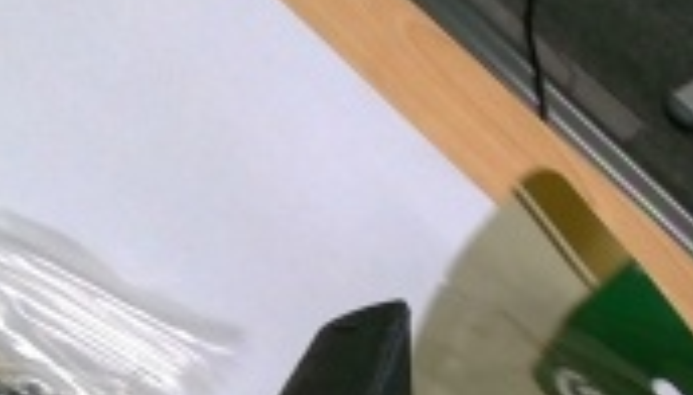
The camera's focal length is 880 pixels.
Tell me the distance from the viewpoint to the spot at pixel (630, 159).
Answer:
Estimated at 135.0 cm.
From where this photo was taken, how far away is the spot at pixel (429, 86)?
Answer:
Roughly 45.6 cm.
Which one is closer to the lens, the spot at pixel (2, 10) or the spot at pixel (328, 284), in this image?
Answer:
Looks like the spot at pixel (328, 284).
